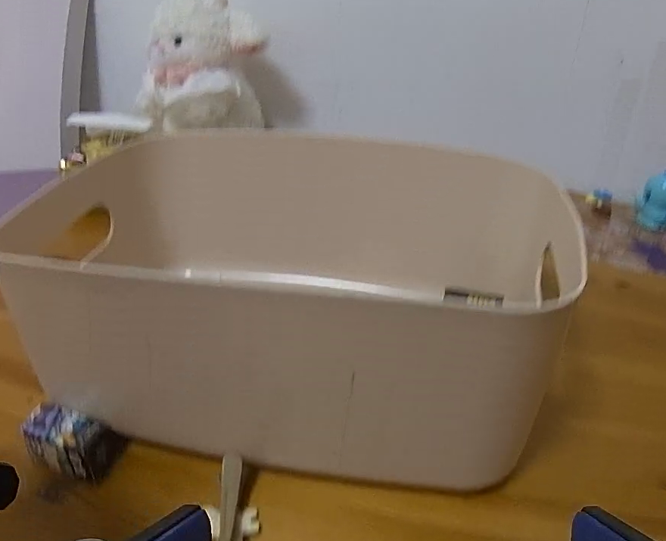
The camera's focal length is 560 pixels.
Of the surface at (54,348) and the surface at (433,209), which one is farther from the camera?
The surface at (433,209)

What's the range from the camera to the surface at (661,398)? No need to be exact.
32 cm

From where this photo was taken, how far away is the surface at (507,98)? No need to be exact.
63 cm

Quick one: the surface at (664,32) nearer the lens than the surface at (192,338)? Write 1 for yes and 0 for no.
0

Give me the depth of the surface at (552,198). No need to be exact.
31 cm

